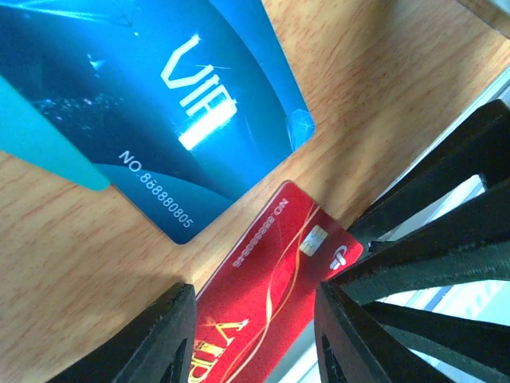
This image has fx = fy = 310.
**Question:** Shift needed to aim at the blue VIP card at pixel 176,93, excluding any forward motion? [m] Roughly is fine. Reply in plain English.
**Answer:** Translate 0.02 m left and 0.06 m up.

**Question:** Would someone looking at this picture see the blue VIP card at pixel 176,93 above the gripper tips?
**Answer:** Yes.

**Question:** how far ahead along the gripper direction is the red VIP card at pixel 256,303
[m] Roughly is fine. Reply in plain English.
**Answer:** Around 0.01 m forward.

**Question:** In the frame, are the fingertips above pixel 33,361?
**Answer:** Yes.

